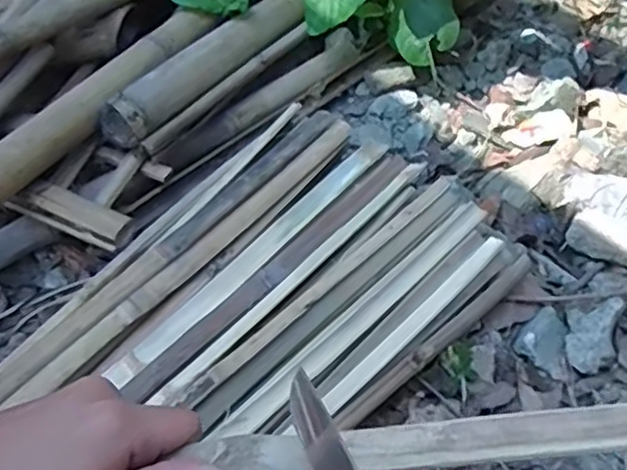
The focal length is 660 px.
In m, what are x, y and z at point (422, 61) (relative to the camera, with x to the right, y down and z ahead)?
(0.192, -0.304, 1.145)

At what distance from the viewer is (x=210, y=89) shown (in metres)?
1.073

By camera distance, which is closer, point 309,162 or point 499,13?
point 309,162

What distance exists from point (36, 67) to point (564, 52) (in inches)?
39.28

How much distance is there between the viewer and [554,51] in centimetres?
131.9

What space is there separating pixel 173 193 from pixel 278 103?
283 mm

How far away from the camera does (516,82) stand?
1251mm

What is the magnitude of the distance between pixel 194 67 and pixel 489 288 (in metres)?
0.579

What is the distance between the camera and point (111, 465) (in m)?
0.268

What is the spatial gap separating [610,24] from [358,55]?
1.760 ft

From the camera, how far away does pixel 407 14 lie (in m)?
1.136

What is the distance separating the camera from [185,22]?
1166 millimetres

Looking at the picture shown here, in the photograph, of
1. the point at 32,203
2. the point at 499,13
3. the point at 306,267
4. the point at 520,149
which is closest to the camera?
the point at 306,267

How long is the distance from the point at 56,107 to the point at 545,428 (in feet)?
2.988

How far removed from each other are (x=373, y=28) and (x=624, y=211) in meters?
0.595

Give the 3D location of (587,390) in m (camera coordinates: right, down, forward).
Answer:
(0.350, 0.199, 0.830)

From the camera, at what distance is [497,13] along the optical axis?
1416 mm

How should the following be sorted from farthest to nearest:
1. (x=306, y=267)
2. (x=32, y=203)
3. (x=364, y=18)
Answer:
(x=364, y=18) > (x=32, y=203) > (x=306, y=267)

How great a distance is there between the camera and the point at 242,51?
112.8 centimetres

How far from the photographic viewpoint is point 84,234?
926 millimetres

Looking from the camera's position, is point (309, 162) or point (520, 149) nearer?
point (309, 162)

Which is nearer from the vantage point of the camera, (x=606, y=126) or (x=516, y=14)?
(x=606, y=126)

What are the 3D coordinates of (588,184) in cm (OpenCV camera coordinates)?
(44.6, -8.1, 105.4)
